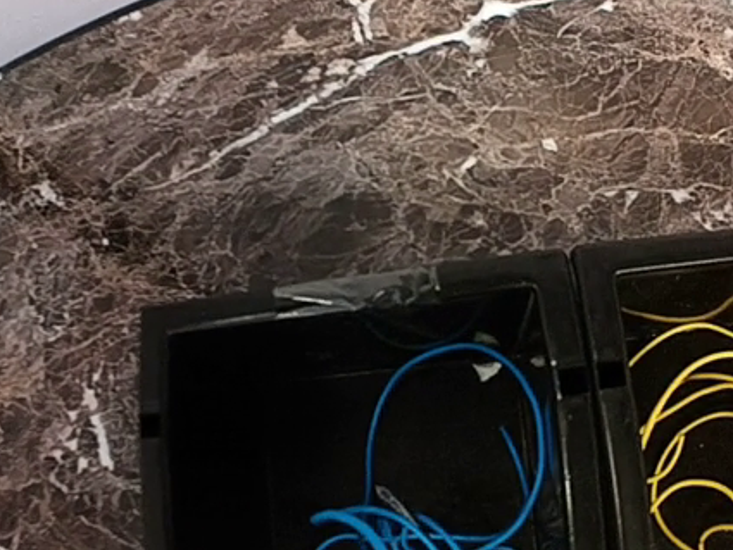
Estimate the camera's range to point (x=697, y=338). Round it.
Point (x=697, y=338) sits about 8 in away.
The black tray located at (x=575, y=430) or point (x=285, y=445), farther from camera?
Point (x=285, y=445) is more distant.
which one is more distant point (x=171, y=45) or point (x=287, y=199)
It would be point (x=171, y=45).
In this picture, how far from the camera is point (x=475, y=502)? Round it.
Depth: 8 in.
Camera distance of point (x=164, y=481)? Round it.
Point (x=164, y=481) sits about 6 in away.
